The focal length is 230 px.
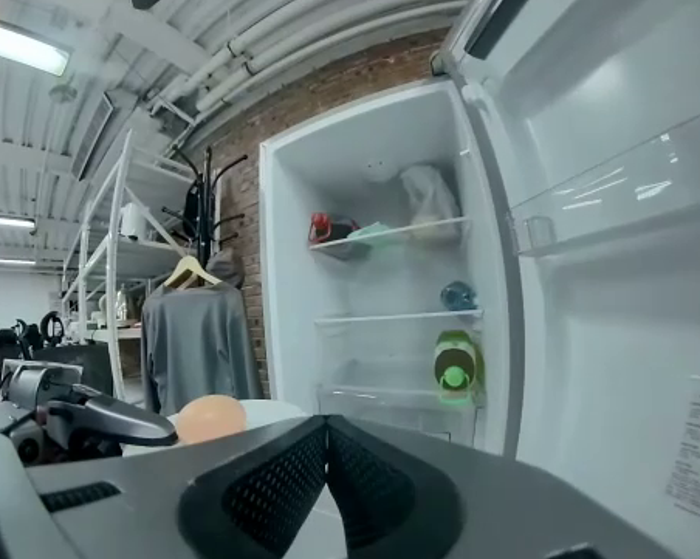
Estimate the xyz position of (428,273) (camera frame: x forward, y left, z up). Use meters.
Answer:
(0.770, -0.260, 0.023)

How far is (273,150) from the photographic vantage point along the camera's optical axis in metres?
0.52

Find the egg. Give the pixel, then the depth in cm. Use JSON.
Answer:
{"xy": [211, 417], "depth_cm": 14.2}

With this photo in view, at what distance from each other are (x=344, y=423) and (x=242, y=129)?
1872 mm

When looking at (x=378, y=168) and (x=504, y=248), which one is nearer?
(x=504, y=248)

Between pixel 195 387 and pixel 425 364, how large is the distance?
0.77 m

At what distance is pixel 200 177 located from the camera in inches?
31.95

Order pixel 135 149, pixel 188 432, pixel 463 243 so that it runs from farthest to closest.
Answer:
pixel 135 149 → pixel 463 243 → pixel 188 432

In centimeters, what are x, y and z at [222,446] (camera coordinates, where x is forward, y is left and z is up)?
(6.4, 4.5, -5.9)

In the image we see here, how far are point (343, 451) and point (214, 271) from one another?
31.02 inches

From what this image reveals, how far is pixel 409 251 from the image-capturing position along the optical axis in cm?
80.1

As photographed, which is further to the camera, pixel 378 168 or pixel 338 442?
pixel 378 168

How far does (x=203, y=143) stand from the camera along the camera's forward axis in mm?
1599

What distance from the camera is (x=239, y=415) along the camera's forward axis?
0.16 m

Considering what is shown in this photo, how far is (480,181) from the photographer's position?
0.34 m

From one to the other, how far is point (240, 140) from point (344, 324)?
4.777 ft

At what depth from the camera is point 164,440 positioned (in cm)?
11.9

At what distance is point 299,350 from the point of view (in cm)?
52.4
